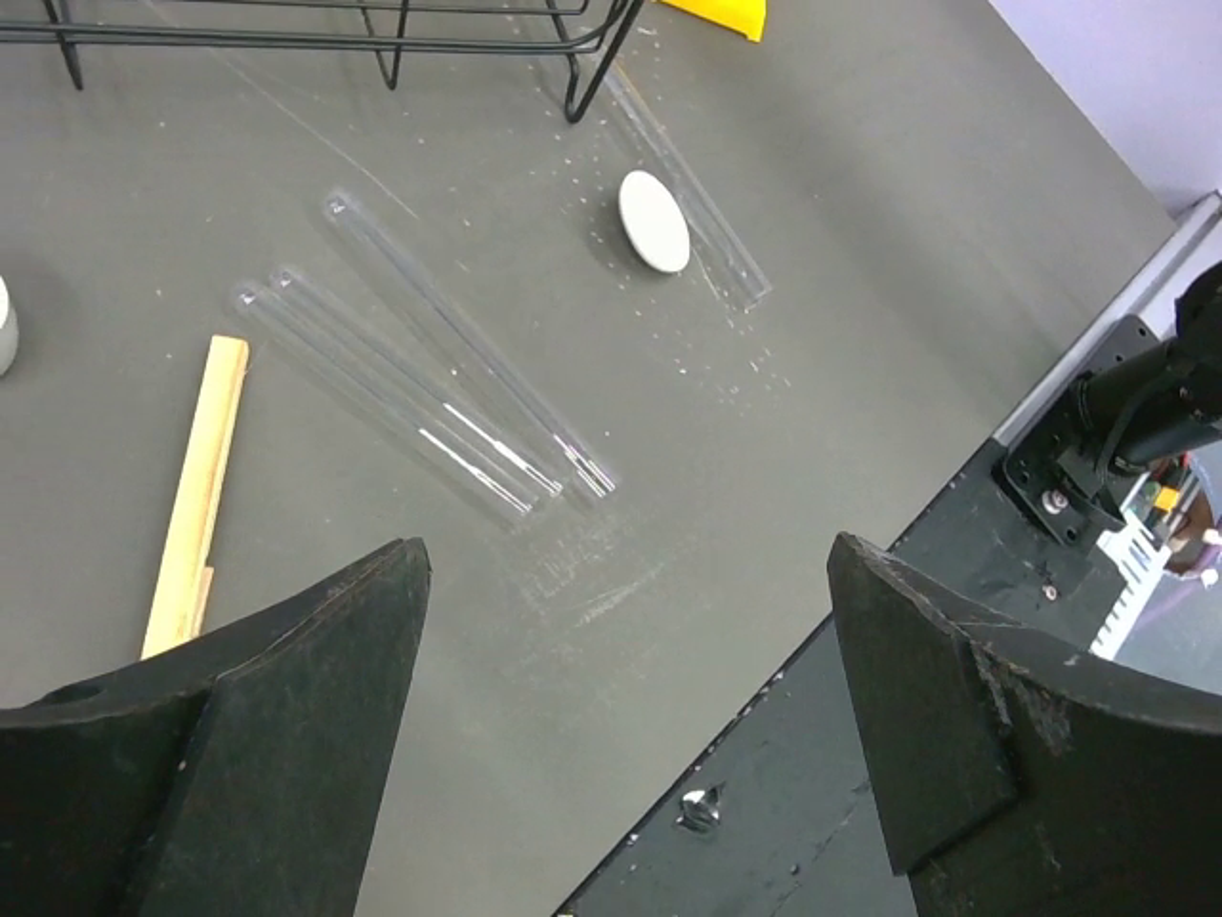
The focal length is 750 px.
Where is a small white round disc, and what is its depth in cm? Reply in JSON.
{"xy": [652, 214], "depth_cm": 37.1}
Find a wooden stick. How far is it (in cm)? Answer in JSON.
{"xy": [176, 619], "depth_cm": 24.5}
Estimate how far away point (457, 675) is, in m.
0.285
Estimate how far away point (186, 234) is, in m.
0.302
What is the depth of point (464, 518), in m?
0.306
